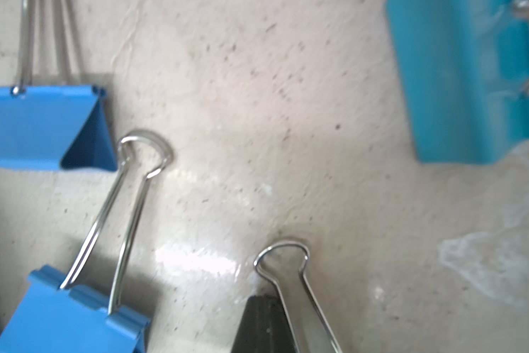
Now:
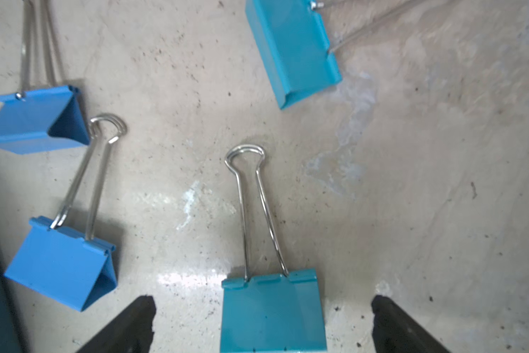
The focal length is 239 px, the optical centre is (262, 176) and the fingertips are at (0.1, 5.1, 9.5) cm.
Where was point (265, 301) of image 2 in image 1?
out of view
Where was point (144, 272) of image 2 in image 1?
[183, 349]
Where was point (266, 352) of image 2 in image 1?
out of view
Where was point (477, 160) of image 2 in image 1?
out of view
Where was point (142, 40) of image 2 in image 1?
[207, 26]
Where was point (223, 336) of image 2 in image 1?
out of view
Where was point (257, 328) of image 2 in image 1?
out of view
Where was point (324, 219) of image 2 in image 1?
[458, 324]
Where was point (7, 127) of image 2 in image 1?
out of view
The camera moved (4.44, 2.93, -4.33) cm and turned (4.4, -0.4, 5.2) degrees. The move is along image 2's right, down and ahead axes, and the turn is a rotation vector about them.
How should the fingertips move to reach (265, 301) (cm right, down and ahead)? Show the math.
In image 1: out of view, so can't triangulate
Depth by eye ≈ 12.2 cm
Right of the camera ≈ 0.2 cm
Down from the camera ≈ 5.9 cm
From the fingertips = (right, down, depth) - fingertips = (0.2, 5.9, 12.2) - (0.1, 5.1, 9.5) = (0.1, 0.8, 2.7) cm
Between the fingers? no
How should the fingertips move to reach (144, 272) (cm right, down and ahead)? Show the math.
In image 1: (183, 349)
Lens distortion: small
Corrected for the turn = (183, 349) rotated by (-4.4, 0.4, -5.2) degrees = (198, 385)
Shift in y = 385 - 272 = 113 px
Pixels from centre = 385 - 176 = 209 px
Depth = (focal length · move down - pixels from centre · move ahead) / shift = (239 · 2.93 - 209 · (-4.33)) / 113 = (700.27 - (-904.97)) / 113 = 1605.24 / 113 = 14.2 cm
Right of the camera ≈ -7.1 cm
Down from the camera ≈ 5.3 cm
From the fingertips = (right, down, depth) - fingertips = (-7.1, 5.3, 14.2) - (0.1, 5.1, 9.5) = (-7.2, 0.2, 4.7) cm
Between the fingers? no
